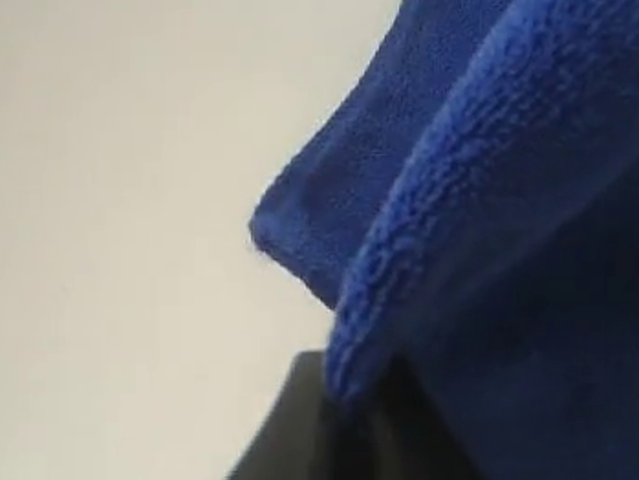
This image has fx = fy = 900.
Between the spot at (x=445, y=462) and the spot at (x=92, y=4), the more distant from the lens is the spot at (x=92, y=4).
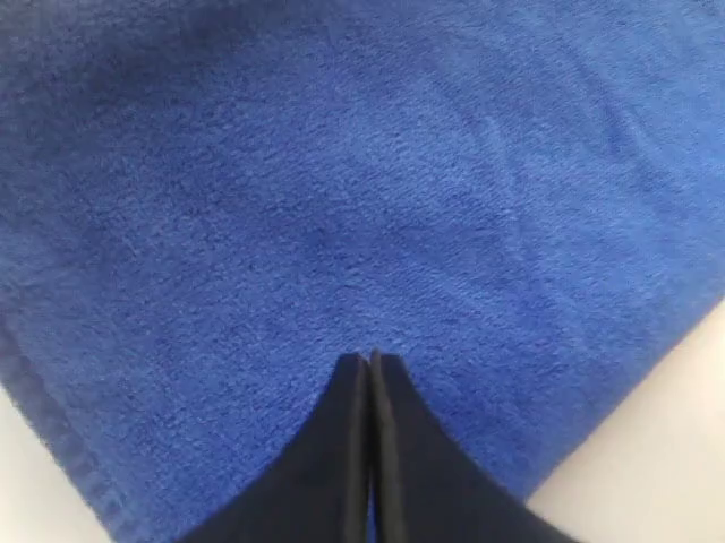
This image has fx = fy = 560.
Between the spot at (x=168, y=336) and the spot at (x=376, y=398), the more distant from the lens is the spot at (x=168, y=336).
